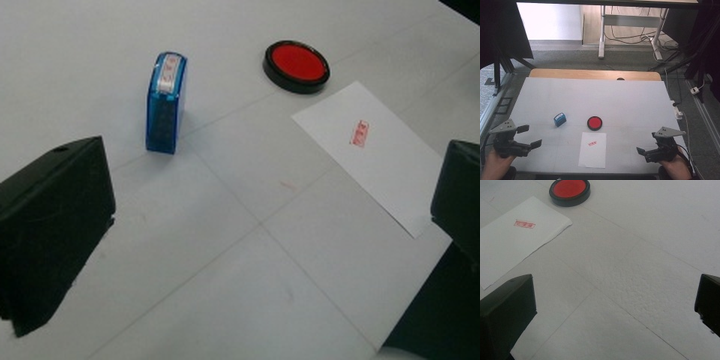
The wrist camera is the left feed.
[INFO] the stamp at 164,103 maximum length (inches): 3
